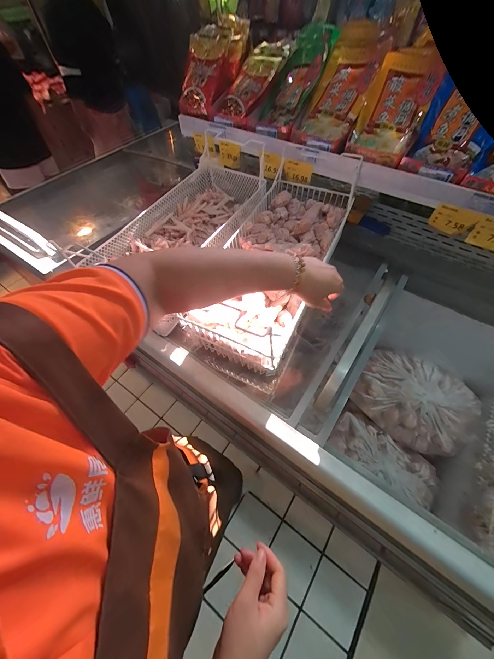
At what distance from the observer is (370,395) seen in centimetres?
101.0

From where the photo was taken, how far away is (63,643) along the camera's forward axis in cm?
15.0

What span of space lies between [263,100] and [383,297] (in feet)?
2.568

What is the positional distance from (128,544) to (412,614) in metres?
1.525

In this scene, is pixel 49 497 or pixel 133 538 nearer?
pixel 49 497

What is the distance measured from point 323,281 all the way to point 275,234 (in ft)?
1.466

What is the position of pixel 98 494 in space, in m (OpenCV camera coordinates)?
(-0.124, 0.138, 0.203)

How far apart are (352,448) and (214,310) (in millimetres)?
830

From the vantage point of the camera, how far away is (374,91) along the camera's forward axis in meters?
0.698

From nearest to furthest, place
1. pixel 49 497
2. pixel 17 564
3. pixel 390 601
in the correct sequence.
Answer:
pixel 17 564 < pixel 49 497 < pixel 390 601

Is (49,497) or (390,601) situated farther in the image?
(390,601)

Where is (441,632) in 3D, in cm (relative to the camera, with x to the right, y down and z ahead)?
(76.9, 119.4, 95.7)

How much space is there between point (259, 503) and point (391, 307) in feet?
3.470

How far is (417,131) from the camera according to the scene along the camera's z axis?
0.667 m

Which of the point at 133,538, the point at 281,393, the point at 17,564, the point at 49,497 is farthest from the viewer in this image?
the point at 281,393

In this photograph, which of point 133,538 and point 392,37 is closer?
point 133,538

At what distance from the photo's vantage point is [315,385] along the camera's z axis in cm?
64.7

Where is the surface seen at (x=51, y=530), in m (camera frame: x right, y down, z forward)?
(-0.130, 0.134, 0.162)

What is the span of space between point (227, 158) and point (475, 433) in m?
1.432

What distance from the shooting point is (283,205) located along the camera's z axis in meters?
0.824

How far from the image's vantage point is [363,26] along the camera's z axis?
68.1 cm

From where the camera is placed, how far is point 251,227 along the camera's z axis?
767 millimetres

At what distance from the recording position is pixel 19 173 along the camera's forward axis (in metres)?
1.541
